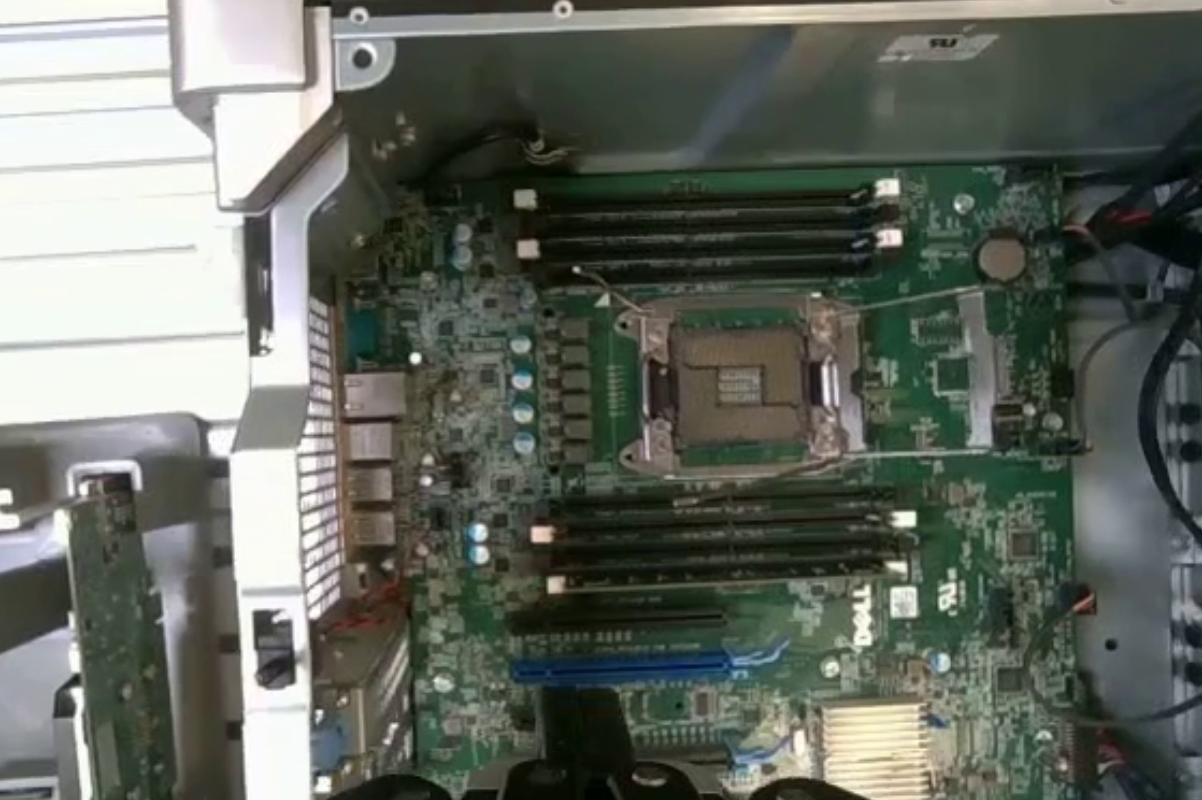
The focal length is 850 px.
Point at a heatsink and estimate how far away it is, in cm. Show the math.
Position in the image: (876, 738)
Edges: (822, 753), (929, 753)
Apparent span = 929 − 822 = 107 px
True span ≈ 4.6 cm
Distance from the camera = focal length × true span / apparent span = 850 × 4.6 / 107 = 36.5 cm
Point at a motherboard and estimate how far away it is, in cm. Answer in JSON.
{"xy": [710, 444], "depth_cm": 35.2}
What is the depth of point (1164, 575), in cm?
36.7
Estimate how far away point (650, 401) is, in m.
0.352
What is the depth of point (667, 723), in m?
0.357
